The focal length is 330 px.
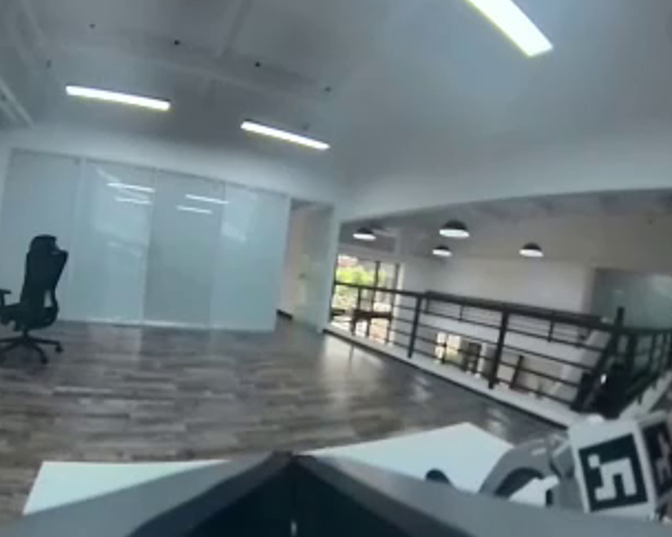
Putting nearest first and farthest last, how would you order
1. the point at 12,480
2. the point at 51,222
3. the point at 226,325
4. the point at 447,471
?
the point at 447,471, the point at 12,480, the point at 51,222, the point at 226,325

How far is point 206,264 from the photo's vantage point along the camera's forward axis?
14.393 feet

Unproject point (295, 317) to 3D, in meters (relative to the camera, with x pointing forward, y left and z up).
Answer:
(5.704, 0.702, -0.844)

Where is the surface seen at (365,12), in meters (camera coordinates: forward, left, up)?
(2.777, -0.351, 2.406)

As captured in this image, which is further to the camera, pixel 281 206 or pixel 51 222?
pixel 281 206

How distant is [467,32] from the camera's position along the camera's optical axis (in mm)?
2776

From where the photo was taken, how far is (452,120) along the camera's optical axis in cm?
405.4

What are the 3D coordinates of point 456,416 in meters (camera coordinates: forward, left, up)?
(2.544, -1.010, -1.184)

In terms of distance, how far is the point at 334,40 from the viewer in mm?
3203

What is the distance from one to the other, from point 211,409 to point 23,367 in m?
1.57

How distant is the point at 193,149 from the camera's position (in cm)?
424.4

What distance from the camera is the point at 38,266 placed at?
2008mm

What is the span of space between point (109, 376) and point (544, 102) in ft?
15.64

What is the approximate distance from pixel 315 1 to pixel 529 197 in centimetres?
279.4

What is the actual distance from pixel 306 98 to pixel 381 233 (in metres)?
2.41

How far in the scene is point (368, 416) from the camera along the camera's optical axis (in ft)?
7.70

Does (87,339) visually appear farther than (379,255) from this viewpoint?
No

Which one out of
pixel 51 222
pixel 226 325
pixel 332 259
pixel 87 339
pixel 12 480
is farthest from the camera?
pixel 332 259

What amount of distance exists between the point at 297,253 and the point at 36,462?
4943 millimetres

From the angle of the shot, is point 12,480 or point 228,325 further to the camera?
point 228,325

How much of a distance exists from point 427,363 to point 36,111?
596.1cm

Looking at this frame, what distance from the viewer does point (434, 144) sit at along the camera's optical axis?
14.046 feet

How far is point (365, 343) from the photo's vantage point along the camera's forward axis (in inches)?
190.47
